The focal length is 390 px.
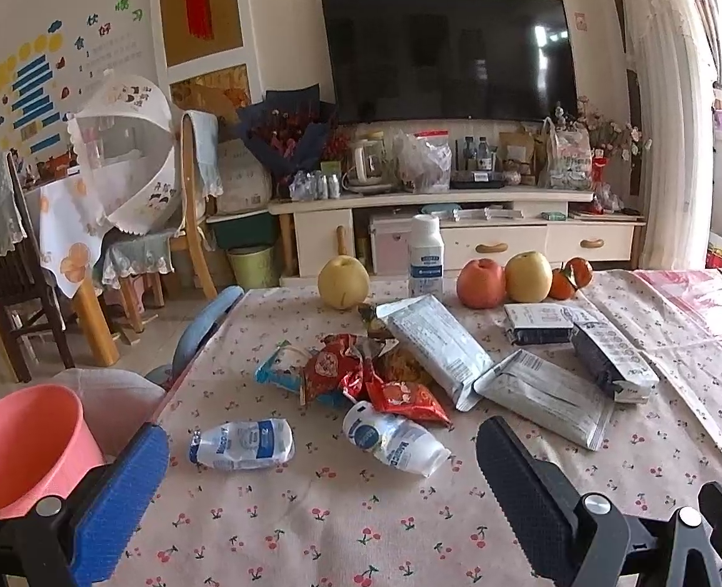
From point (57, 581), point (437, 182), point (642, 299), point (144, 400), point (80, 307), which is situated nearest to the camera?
point (57, 581)

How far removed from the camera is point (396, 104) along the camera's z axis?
1608 millimetres

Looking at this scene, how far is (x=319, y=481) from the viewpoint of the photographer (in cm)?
29.1

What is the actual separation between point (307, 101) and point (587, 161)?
51.45 inches

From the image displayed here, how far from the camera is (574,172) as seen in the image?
149.4 cm

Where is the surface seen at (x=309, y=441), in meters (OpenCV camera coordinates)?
(-0.046, 0.137, 0.335)

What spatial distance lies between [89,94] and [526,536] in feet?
8.109

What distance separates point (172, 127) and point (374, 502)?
4.817 feet

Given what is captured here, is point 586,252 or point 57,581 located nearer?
point 57,581

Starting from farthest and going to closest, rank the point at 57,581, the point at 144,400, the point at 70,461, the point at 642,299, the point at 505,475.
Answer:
the point at 642,299
the point at 144,400
the point at 70,461
the point at 505,475
the point at 57,581

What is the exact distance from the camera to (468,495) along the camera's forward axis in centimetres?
26.5

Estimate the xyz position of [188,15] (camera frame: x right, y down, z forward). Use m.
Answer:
(-0.812, -1.425, 1.411)

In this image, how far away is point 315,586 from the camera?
0.655 ft

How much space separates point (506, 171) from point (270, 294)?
4.651 ft

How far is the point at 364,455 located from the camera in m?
0.316

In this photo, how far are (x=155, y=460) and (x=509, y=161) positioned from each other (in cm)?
187.0

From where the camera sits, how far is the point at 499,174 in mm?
1582

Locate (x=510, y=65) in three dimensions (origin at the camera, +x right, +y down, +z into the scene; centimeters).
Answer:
(74.3, -109.7, 151.1)

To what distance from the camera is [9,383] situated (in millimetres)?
1186

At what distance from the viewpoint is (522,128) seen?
65.18 inches

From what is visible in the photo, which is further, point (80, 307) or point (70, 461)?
point (80, 307)

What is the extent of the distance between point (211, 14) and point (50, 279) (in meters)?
1.448

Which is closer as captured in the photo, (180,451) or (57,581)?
(57,581)
